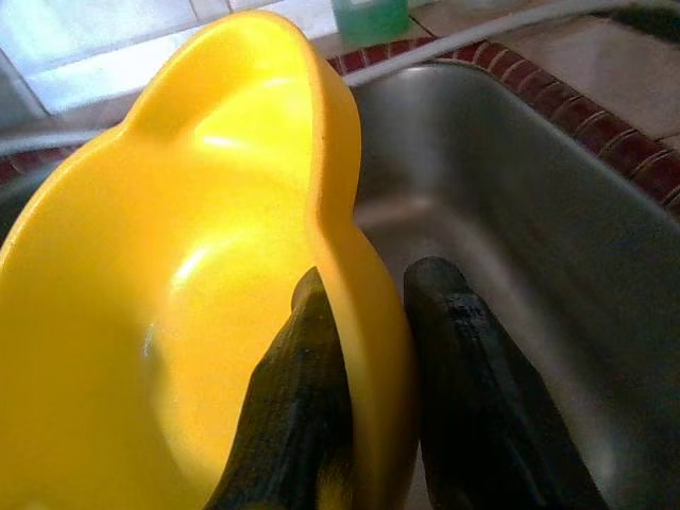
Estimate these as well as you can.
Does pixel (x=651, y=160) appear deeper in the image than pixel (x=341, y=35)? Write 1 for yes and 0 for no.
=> 0
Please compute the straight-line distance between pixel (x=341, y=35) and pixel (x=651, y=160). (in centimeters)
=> Estimated: 25.2 centimetres.
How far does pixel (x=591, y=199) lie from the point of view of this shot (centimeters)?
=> It's 21.5 centimetres away.
